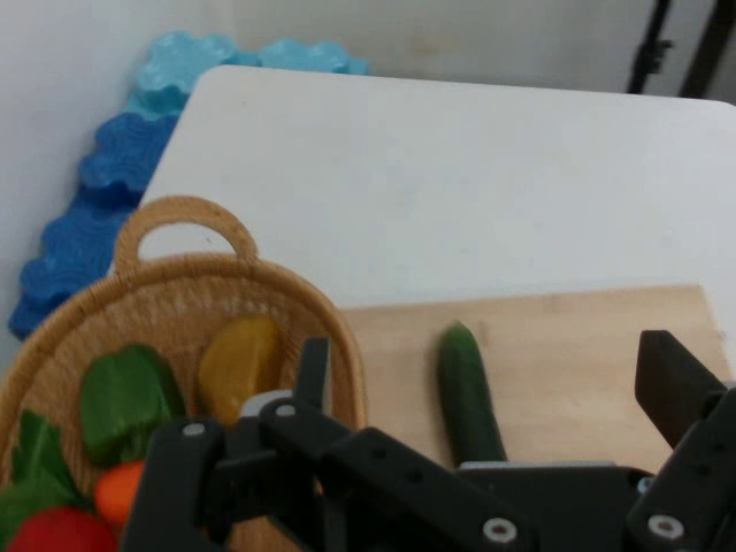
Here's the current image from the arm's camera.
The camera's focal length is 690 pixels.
Given the white table at 460,185 and the long dark green cucumber at 469,393, the farther one from the lens is the white table.
The brownish-yellow fruit at 238,369 has a depth from the camera of 51.0 cm.
The estimated depth of the light bamboo cutting board at 553,335 from the camera is 57.5 cm.
The nearer to the camera, of pixel 213,151 and the green bell pepper at 123,398, is the green bell pepper at 123,398.
A straight line from the white table at 460,185 to the round red tomato at 52,530 would be 45.1 cm long.
Pixel 238,334 is at a depth of 52.7 cm.
The round red tomato at 52,530 is at a depth of 43.8 cm.
